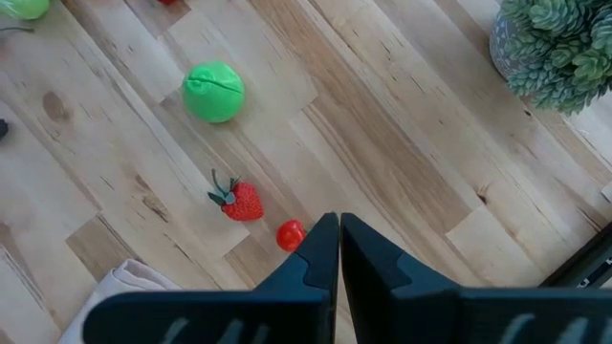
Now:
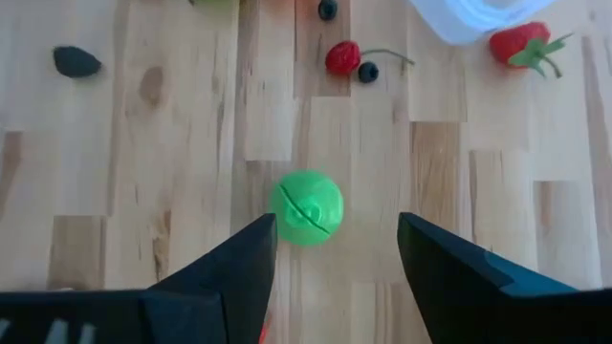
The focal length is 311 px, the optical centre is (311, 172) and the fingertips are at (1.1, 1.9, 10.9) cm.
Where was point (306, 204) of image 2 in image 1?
[198, 72]
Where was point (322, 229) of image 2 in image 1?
[228, 89]
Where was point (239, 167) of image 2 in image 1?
[159, 111]
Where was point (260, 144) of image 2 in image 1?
[159, 85]
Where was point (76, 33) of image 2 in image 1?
out of view
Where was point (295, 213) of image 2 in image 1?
[195, 82]
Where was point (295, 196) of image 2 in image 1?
[189, 74]
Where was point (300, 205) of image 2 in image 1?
[194, 75]
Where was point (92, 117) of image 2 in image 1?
[32, 160]
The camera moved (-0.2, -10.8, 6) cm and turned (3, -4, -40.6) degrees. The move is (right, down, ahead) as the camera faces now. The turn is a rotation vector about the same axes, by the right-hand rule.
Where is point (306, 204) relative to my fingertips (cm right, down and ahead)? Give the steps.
Same point in image 1: (198, 72)
Lens distortion: small
Without the rotation = (198, 72) rotated by (-3, 4, 40.6) degrees = (305, 49)
Shift in y = 49 − 204 = -155 px
Pixels from centre = 49 − 172 = -123 px
Depth = (focal length × move down − pixels from centre × move ahead) ÷ shift = (311 × (-10.8) − (-123) × 6) ÷ (-155) = (-3358.8 − (-738)) ÷ (-155) = -2620.8 ÷ (-155) = 16.9 cm
Right of the camera = (x − centre x) × depth ÷ focal length = (306 − 311) × 16.9 ÷ 311 = -0.3 cm
Down from the camera = (y − centre y) × depth ÷ focal length = (204 − 172) × 16.9 ÷ 311 = 1.7 cm
Offset = (right, down, depth) − fingertips = (-0.3, 1.7, 16.9) − (1.1, 1.9, 10.9) = (-1.4, -0.2, 6.0) cm
Between the fingers? no
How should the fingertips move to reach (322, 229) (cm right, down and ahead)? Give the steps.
Same point in image 1: (228, 89)
Lens distortion: small
Without the rotation = (228, 89) rotated by (-3, 4, 40.6) degrees = (316, 80)
Shift in y = 80 − 229 = -149 px
Pixels from centre = 80 − 172 = -92 px
Depth = (focal length × move down − pixels from centre × move ahead) ÷ shift = (311 × (-10.8) − (-92) × 6) ÷ (-149) = (-3358.8 − (-552)) ÷ (-149) = -2806.8 ÷ (-149) = 18.8 cm
Right of the camera = (x − centre x) × depth ÷ focal length = (322 − 311) × 18.8 ÷ 311 = 0.7 cm
Down from the camera = (y − centre y) × depth ÷ focal length = (229 − 172) × 18.8 ÷ 311 = 3.4 cm
Offset = (right, down, depth) − fingertips = (0.7, 3.4, 18.8) − (1.1, 1.9, 10.9) = (-0.4, 1.5, 7.9) cm
Between the fingers? no
